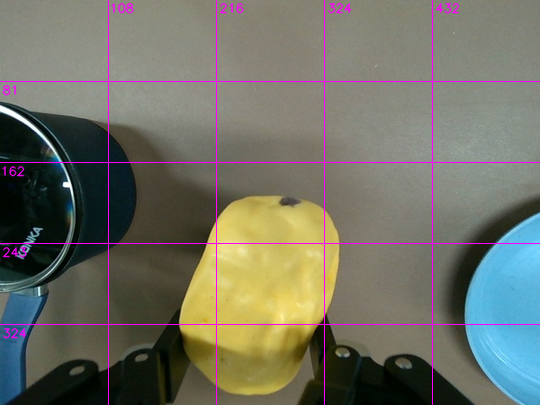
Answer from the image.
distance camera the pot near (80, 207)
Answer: approx. 27 cm
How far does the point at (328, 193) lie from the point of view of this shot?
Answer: approx. 31 cm
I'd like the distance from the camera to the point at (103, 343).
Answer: approx. 40 cm
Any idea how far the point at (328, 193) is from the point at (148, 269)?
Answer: approx. 22 cm
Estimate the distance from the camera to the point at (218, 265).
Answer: approx. 13 cm
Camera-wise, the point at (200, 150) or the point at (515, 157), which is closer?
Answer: the point at (515, 157)
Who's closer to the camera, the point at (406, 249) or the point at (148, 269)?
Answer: the point at (406, 249)
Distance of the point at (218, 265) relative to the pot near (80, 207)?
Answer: approx. 19 cm
